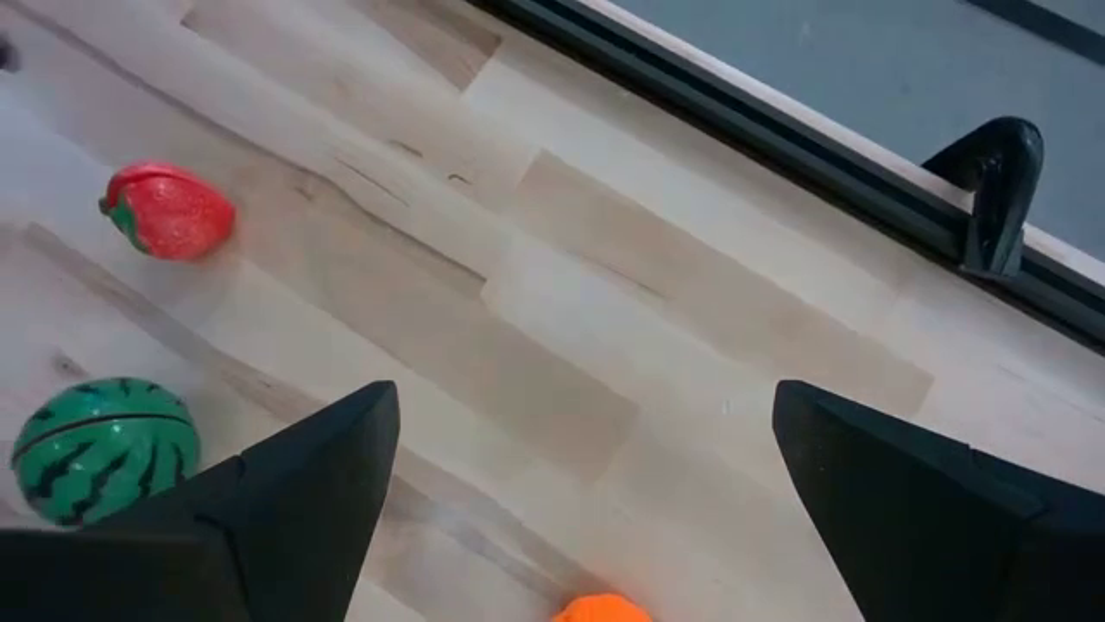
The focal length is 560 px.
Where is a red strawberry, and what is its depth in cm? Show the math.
Location: (170, 213)
Edges: (146, 253), (187, 171)
Size in the image = √((187 - 146)² + (253 - 171)²) = 92 px
True size ≈ 4.3 cm
Distance = focal length × true size / size in the image = 560 × 4.3 / 92 = 26.2 cm
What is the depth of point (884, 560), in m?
0.08
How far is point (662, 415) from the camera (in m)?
0.27
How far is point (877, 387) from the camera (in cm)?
26.7
